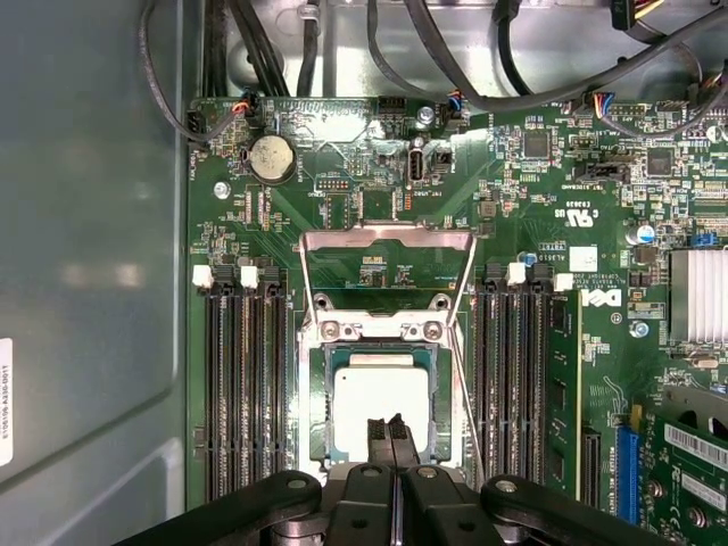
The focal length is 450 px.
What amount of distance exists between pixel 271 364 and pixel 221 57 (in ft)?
0.506

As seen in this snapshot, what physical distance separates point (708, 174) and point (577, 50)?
0.086 m

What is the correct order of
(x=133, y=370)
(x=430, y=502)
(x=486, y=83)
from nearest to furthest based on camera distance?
(x=430, y=502)
(x=133, y=370)
(x=486, y=83)

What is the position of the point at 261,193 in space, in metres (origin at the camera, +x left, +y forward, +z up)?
(0.047, 0.209, 0.041)

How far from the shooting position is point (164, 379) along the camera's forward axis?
191 millimetres

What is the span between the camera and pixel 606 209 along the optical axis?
0.209 metres

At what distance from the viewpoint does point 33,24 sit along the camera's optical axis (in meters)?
0.113

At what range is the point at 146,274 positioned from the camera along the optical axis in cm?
17.7

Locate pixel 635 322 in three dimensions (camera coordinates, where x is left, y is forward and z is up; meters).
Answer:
(-0.128, 0.209, -0.019)

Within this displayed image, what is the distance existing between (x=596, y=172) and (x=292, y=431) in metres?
0.182

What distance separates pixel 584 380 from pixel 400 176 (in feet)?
0.421

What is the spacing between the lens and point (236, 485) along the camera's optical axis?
207 millimetres

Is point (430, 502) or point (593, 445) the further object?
point (593, 445)

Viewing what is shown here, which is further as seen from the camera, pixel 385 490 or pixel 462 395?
pixel 462 395

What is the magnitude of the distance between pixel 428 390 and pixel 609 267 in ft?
0.336

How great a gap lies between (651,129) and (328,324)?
177 millimetres

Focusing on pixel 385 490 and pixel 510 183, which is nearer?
pixel 385 490

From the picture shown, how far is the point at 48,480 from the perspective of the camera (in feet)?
0.397

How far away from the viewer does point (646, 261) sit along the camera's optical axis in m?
0.206

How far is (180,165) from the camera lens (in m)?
0.205

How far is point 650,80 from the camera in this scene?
22.1 centimetres

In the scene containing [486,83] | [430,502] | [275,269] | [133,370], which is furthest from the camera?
[486,83]

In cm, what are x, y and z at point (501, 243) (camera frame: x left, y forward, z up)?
(-6.5, 21.0, 1.8)
